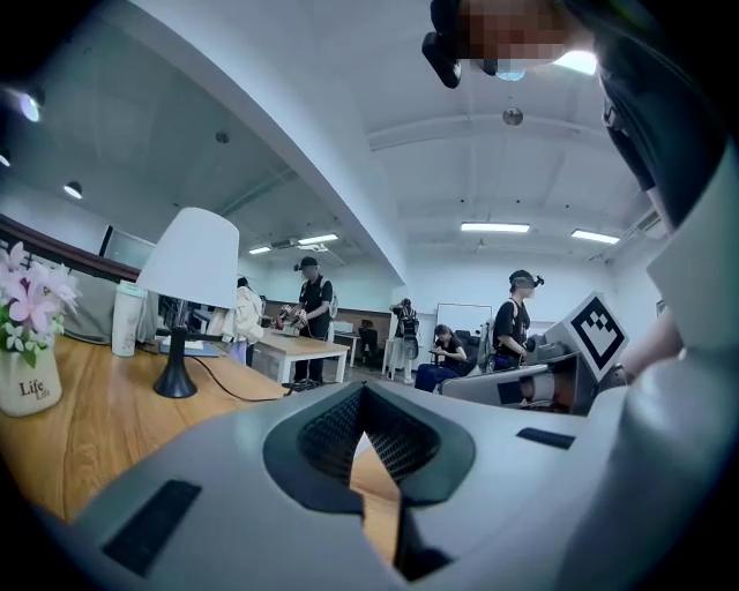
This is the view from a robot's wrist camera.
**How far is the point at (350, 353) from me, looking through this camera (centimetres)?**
415.8 cm

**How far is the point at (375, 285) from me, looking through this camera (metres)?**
4.539 m

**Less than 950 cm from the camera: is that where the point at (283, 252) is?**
Yep

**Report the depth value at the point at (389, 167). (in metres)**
2.431 m

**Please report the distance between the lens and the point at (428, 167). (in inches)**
90.5 in

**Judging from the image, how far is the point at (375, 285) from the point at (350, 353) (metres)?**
1.857 m

